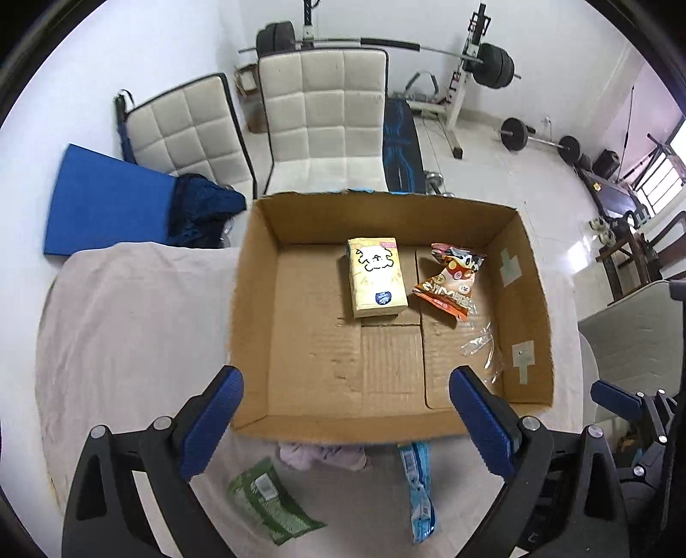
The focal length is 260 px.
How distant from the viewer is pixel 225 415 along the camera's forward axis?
3.44 inches

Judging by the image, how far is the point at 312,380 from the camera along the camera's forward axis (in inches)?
12.29

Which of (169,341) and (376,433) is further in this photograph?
(169,341)

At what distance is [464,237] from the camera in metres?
0.355

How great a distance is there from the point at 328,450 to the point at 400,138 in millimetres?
1491

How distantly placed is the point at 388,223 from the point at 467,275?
12.5cm

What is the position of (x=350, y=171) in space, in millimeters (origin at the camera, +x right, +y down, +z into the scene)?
(18, -408, 856)

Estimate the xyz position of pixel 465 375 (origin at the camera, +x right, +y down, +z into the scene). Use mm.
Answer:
(49, 36, 97)

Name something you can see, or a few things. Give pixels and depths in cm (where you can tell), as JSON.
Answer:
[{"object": "green packet", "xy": [270, 507], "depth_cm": 23.3}, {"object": "yellow tissue pack", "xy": [376, 277], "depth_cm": 31.3}, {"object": "open cardboard box", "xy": [253, 309], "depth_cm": 27.3}, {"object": "orange snack bag", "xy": [452, 281], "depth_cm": 31.6}, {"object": "blue mat", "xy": [107, 202]}, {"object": "blue packet", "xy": [418, 485], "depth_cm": 24.7}]

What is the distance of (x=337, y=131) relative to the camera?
78.3 centimetres

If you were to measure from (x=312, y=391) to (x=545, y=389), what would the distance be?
0.936 ft

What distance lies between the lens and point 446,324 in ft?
1.118

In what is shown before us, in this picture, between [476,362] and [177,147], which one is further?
[177,147]

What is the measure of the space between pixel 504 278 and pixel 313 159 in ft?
2.593

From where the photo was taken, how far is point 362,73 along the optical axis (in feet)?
1.944

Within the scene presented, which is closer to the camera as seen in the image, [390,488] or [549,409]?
[549,409]

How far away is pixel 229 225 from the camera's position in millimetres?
749

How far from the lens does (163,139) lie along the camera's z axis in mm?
592
